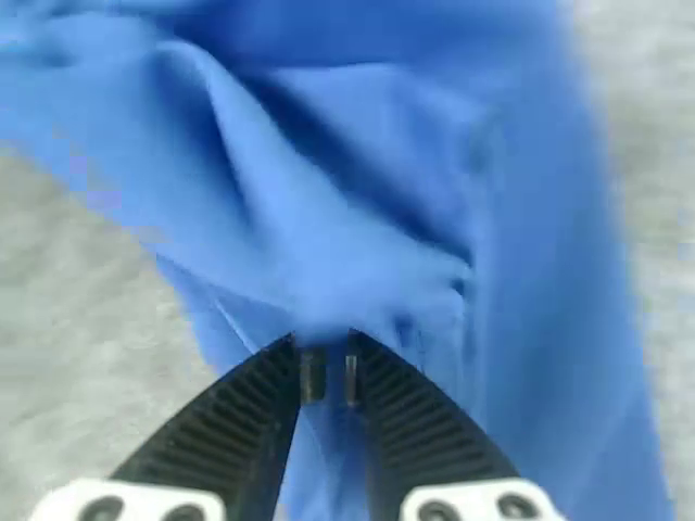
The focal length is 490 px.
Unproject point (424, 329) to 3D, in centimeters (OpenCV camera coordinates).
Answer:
(1.7, 1.8, 13.1)

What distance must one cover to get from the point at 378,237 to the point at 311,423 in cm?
5.5

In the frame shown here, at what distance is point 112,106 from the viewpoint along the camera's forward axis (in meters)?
0.108

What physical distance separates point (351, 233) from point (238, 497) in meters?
0.064

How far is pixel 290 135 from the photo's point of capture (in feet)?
0.377

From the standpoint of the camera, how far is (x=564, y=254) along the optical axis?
12.6cm

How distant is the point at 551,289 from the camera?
0.425ft

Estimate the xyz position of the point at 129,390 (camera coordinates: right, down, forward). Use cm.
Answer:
(-6.5, 3.7, 13.9)

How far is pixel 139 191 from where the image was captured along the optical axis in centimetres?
11.4

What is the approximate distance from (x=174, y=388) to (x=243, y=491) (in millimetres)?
70

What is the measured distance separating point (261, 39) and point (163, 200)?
0.043 m

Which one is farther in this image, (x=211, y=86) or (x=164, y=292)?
(x=164, y=292)

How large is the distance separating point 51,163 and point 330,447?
0.101 m

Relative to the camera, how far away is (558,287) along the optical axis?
129 mm

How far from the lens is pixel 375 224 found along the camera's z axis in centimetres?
12.1

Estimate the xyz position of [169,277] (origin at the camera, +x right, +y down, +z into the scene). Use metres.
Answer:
(-0.048, 0.004, 0.126)

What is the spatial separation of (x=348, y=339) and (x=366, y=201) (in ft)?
0.120

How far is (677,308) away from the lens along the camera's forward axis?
0.142 meters

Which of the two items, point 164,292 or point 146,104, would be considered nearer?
point 146,104

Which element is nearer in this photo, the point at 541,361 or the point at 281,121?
the point at 281,121

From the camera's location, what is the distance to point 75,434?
14.3cm
